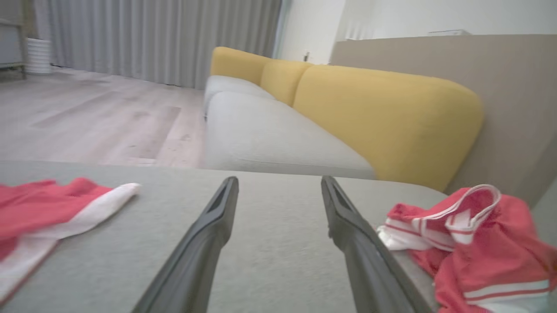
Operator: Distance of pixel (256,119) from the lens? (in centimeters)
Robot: 86.7
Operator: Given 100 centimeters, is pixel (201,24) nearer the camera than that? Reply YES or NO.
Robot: NO
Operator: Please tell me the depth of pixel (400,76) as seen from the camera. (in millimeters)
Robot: 823
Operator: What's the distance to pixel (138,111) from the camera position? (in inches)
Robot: 67.5
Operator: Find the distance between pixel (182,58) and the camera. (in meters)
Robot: 3.021
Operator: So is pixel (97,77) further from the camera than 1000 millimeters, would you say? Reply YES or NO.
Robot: YES
